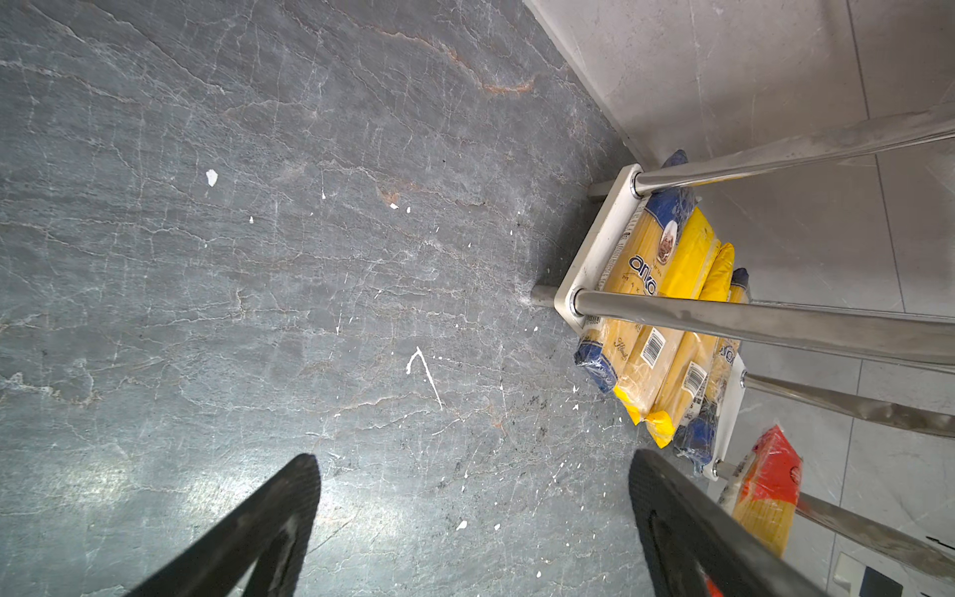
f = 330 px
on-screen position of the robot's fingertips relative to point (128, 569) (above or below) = above
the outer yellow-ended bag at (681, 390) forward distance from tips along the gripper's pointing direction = 24 centimetres
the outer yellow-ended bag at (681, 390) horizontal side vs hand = right
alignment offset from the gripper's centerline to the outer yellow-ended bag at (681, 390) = right 25 centimetres and down 20 centimetres
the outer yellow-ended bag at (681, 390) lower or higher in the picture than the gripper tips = higher
